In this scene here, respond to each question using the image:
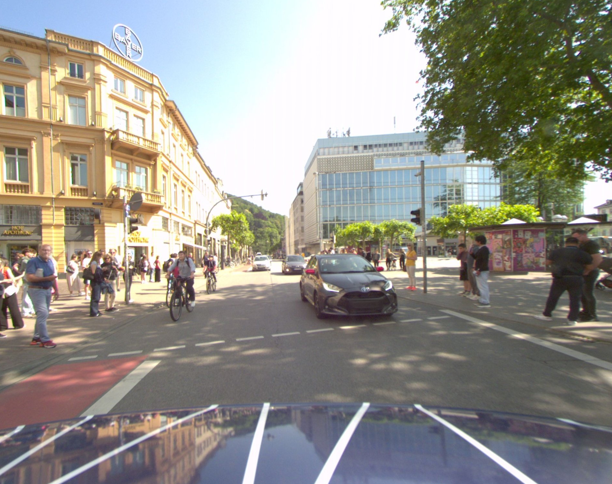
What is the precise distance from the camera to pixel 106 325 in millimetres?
6688

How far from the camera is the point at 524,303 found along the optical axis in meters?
9.17

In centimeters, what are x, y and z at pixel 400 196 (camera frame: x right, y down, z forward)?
(2226, -1085, 7677)

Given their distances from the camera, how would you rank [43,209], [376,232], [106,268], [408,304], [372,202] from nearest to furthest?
[106,268], [408,304], [43,209], [376,232], [372,202]

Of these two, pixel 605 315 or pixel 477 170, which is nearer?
pixel 605 315

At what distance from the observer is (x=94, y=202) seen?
19.7 m

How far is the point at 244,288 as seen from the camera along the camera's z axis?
1447 cm

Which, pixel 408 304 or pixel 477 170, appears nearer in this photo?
pixel 408 304

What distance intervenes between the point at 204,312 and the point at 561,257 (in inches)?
327

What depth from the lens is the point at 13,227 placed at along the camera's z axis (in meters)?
16.6

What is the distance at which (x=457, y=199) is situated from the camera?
76290mm

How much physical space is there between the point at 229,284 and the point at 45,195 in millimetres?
14057

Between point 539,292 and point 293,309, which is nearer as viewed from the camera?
point 293,309

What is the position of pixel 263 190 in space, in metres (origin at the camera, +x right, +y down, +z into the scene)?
(-3.56, -4.05, 23.40)

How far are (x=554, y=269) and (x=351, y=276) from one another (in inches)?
150

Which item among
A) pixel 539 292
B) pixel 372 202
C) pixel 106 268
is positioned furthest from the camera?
pixel 372 202

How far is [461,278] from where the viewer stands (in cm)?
990

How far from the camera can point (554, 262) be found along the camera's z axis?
6302 millimetres

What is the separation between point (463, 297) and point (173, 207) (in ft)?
83.0

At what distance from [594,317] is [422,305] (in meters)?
3.29

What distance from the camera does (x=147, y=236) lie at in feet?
73.4

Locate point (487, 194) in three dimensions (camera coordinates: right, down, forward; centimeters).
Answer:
(4245, -1112, 7809)

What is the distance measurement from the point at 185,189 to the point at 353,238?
26.6 m
